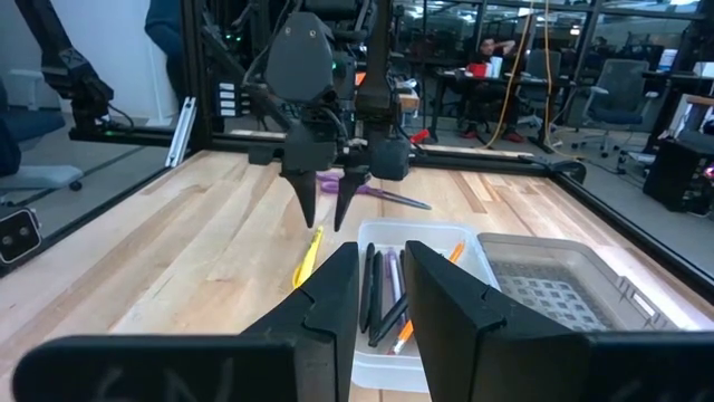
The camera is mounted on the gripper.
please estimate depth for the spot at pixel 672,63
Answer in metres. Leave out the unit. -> 3.22
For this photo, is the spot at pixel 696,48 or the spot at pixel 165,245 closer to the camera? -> spot at pixel 165,245
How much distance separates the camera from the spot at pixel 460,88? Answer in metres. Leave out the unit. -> 3.44
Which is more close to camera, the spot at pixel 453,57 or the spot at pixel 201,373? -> spot at pixel 201,373
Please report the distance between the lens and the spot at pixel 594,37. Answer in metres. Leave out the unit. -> 3.29
